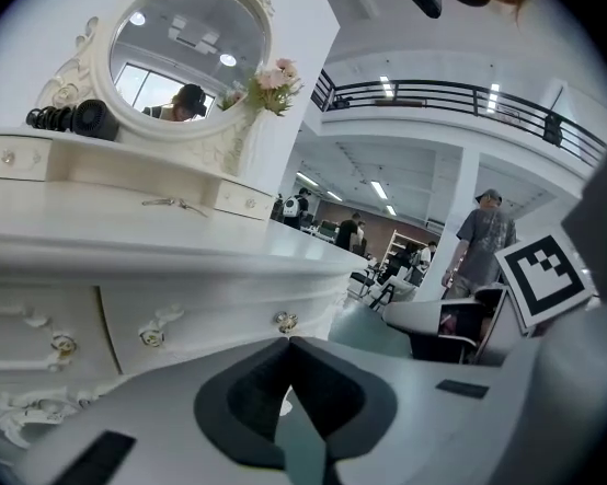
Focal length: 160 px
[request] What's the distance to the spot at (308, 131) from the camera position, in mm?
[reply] From the lens, the spot at (308, 131) is about 2648mm away.
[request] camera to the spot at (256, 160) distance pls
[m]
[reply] Along the camera's viewing axis, the spot at (256, 160) is 0.403m out.
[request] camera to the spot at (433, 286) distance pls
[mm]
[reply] The spot at (433, 286) sits 1563mm from the camera.
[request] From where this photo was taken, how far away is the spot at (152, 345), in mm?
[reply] In camera coordinates, the spot at (152, 345) has a depth of 97mm.
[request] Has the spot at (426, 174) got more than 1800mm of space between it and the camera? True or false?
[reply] true
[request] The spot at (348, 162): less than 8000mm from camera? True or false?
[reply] true
